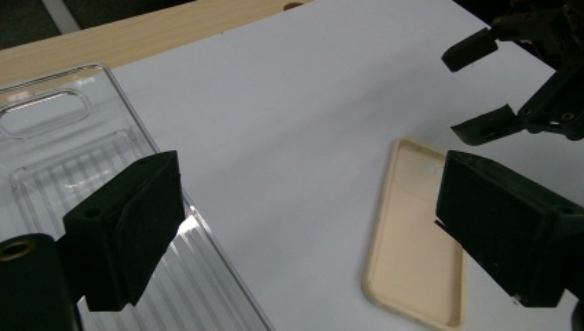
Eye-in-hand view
Operator: Do you see a beige case anywhere?
Robot: Yep.
